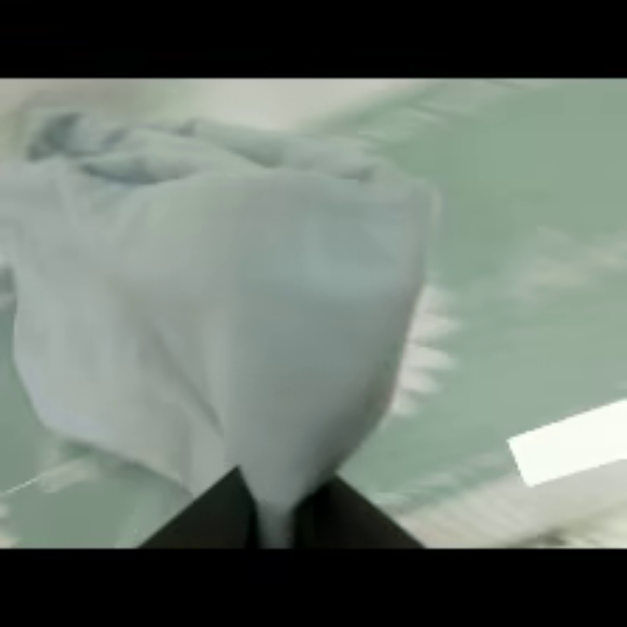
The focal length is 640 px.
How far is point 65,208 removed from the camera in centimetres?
37.2

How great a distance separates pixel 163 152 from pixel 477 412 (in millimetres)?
250

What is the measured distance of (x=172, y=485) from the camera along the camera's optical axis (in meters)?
0.433

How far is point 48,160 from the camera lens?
1.234 ft

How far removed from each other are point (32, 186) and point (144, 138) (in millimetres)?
72

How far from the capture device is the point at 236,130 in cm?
36.5

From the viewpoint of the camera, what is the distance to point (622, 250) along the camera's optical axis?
36.6cm

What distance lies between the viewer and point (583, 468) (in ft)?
1.370

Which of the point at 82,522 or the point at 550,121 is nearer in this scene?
the point at 550,121

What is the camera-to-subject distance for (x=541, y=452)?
41.6 cm

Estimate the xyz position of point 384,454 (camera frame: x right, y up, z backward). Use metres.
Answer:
(0.075, -0.070, -0.424)

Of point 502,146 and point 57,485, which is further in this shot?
point 57,485

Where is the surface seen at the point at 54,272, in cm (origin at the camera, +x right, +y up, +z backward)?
(-12.9, 4.5, -38.0)

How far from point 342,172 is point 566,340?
0.169m

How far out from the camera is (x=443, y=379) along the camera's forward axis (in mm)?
404

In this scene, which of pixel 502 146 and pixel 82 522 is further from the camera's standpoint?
pixel 82 522

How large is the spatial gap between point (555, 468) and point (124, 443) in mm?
280

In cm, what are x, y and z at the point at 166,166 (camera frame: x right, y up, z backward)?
(-6.0, 10.4, -36.7)

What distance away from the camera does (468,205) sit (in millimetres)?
365

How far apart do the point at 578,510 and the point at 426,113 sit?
275mm

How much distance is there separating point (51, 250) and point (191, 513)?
27.2 centimetres
